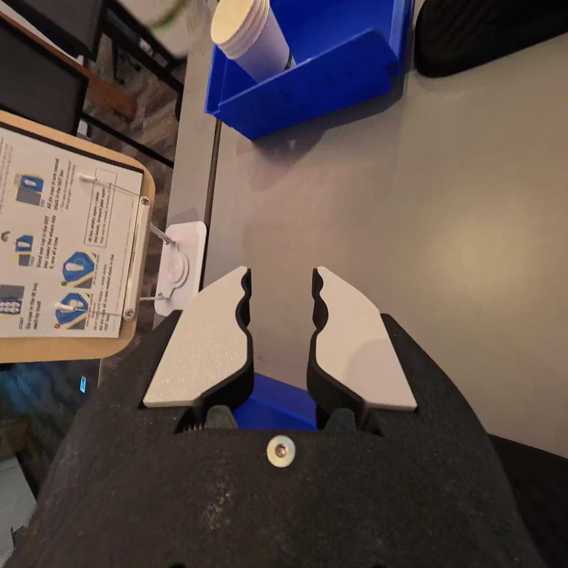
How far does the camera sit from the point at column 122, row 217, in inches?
15.6 in

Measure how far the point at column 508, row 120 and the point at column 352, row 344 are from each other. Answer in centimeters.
34.8 cm

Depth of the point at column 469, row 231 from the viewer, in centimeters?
26.8 cm

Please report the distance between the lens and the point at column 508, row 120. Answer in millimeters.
260 mm

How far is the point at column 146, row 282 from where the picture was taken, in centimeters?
205.4 cm

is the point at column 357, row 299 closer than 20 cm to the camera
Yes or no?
yes

